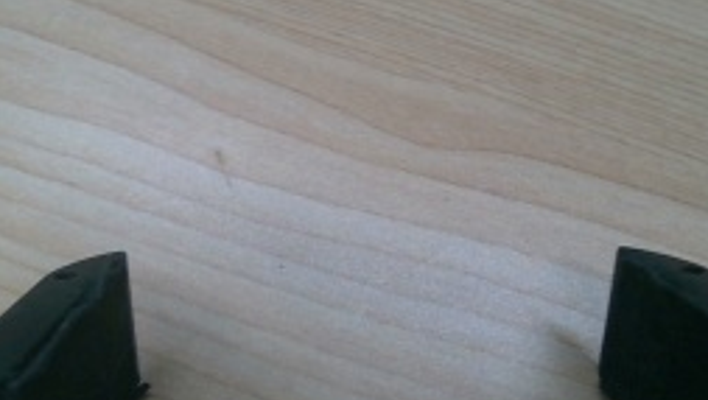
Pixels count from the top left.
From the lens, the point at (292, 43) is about 14.4 centimeters away.
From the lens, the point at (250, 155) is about 12.6 centimeters away.
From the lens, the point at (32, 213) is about 11.6 centimeters away.
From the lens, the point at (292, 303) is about 10.9 centimeters away.
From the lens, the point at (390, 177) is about 12.5 centimeters away.
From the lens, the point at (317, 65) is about 14.0 centimeters away.
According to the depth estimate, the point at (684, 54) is 14.8 centimeters from the camera.
